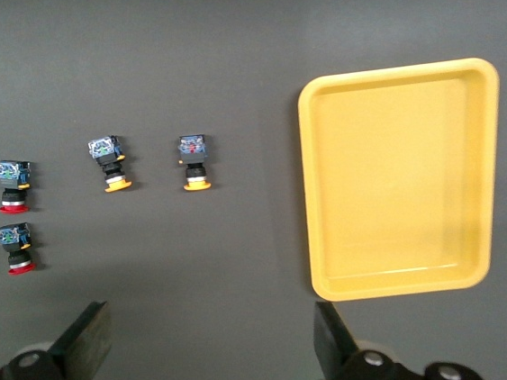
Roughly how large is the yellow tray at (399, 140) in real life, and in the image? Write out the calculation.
Real span ≈ 33.5 cm
Edges: (396, 68), (413, 292)
Span in pixels = √((413 - 396)² + (292 - 68)²) = 225 px
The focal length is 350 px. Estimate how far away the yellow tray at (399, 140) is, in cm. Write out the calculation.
Depth = focal length × real span / span in pixels = 350 × 33.5 / 225 = 52.1 cm
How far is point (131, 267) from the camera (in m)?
0.569
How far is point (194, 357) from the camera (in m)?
0.603
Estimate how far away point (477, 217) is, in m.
0.510
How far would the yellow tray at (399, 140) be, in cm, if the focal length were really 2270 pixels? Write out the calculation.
Depth = focal length × real span / span in pixels = 2270 × 33.5 / 225 = 338.0 cm
